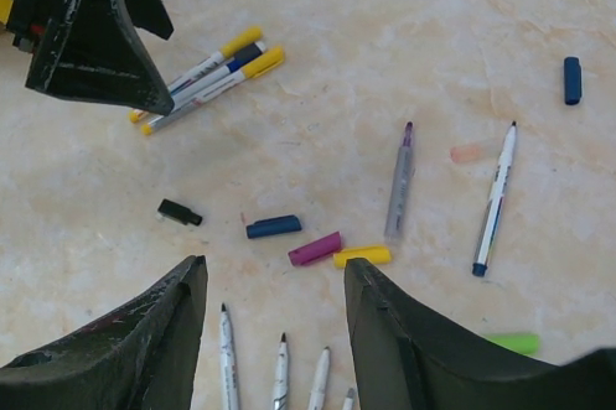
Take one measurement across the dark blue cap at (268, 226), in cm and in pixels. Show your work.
Actual span ~ 4.0 cm
Edge pixels: (247, 230), (299, 222)
Apparent span = sqrt((299 - 247)**2 + (230 - 222)**2) = 53 px
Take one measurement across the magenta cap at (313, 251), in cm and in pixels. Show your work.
Actual span ~ 4.0 cm
Edge pixels: (292, 261), (341, 240)
Apparent span = sqrt((341 - 292)**2 + (261 - 240)**2) = 53 px
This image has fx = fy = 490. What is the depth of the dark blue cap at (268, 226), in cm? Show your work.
Depth = focal length * actual span / apparent span = 490 * 4.0 / 53 = 37.0 cm
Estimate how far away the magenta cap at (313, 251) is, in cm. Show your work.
Depth = focal length * actual span / apparent span = 490 * 4.0 / 53 = 37.0 cm
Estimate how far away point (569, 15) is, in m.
0.433
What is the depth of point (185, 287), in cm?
11.8
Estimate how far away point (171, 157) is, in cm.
40.8
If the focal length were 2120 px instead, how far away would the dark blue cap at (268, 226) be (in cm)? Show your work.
Depth = focal length * actual span / apparent span = 2120 * 4.0 / 53 = 160.0 cm
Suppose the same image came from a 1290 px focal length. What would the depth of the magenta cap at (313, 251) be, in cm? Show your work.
Depth = focal length * actual span / apparent span = 1290 * 4.0 / 53 = 97.4 cm
